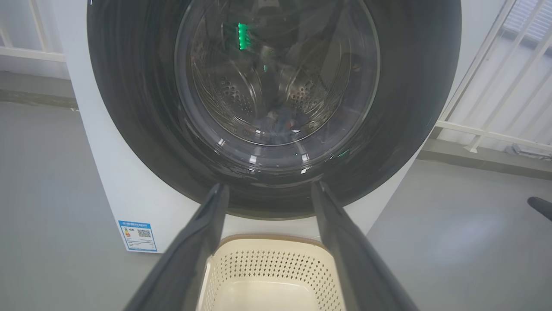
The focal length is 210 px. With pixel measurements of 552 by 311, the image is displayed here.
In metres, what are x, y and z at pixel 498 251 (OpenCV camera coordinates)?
(0.833, 0.367, 0.747)

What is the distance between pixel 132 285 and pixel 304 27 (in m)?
0.613

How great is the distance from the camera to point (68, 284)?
0.426m

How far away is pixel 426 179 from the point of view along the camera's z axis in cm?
113.9

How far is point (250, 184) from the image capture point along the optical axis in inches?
14.69

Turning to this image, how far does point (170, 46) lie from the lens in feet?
0.916

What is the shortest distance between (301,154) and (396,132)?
6.23 inches

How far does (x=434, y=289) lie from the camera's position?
0.575 meters

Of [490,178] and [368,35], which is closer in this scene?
[368,35]

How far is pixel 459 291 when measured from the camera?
1.906 ft

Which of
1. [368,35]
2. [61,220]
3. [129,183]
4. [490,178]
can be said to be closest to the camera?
[368,35]

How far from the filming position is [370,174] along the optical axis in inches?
14.29

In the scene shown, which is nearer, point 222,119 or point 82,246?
point 222,119

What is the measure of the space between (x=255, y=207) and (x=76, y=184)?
63.0cm

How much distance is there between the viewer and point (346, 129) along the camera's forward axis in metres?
0.356

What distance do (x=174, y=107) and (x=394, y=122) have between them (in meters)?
0.334

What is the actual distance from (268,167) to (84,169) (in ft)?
2.256

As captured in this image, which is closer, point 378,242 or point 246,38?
point 246,38

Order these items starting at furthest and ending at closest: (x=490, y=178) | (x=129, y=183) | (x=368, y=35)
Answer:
1. (x=490, y=178)
2. (x=129, y=183)
3. (x=368, y=35)

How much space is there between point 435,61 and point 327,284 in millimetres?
465

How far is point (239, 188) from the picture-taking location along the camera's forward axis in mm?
371

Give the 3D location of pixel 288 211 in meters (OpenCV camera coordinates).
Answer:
(0.022, 0.110, 0.398)

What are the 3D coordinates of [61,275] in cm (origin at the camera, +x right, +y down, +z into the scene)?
(-47.8, 27.0, 43.6)
